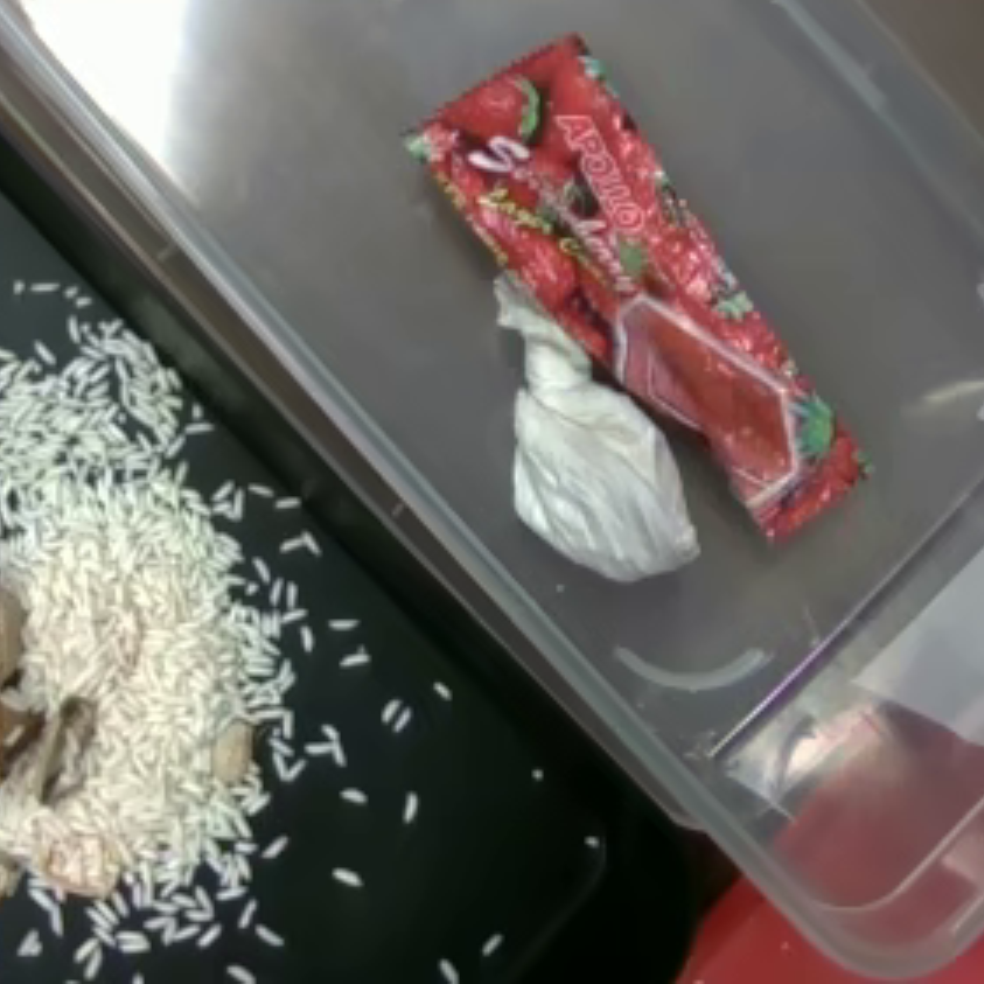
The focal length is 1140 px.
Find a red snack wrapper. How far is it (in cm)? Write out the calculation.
Position in the image: (534, 148)
Opposite edges: (485, 81), (814, 513)
Apparent span = √((814 − 485)² + (513 − 81)²) = 543 px
Physical span ≈ 13.4 cm
Distance = focal length × physical span ÷ apparent span = 1140 × 13.4 ÷ 543 = 28.1 cm
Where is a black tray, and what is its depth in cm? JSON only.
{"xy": [583, 894], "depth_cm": 27.7}
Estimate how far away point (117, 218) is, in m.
0.270
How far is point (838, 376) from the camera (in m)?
0.306
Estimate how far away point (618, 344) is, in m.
0.272
